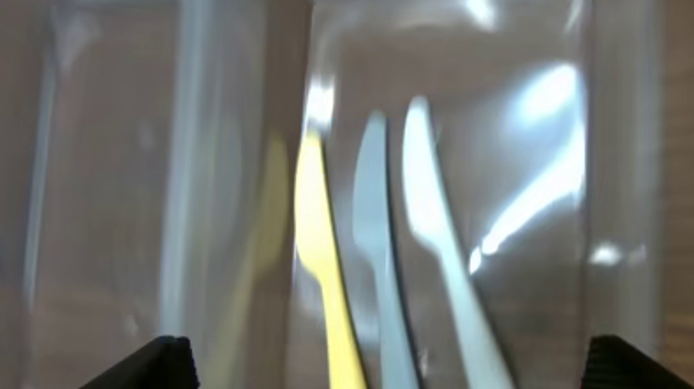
1. What lateral offset do the fingertips have to make up to be aligned with the translucent white plastic utensil seen at x=427, y=203?
24 mm to the right
